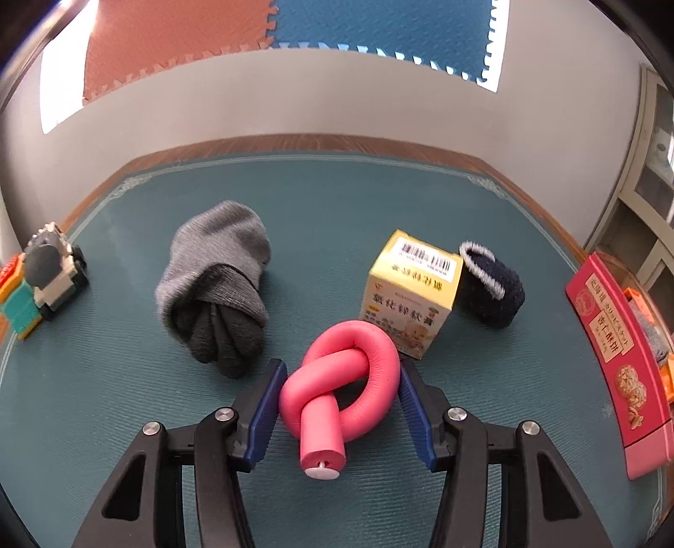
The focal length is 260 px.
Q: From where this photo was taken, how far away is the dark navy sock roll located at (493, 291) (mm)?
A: 135 mm.
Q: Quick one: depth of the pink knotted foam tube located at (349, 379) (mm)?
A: 109 mm.
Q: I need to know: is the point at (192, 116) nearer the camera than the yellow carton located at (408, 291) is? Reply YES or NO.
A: NO.
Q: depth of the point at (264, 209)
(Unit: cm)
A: 25.7 cm.
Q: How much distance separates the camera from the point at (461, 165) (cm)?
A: 49.1 cm.
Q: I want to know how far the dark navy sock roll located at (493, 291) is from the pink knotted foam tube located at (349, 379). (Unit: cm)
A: 9.8 cm.
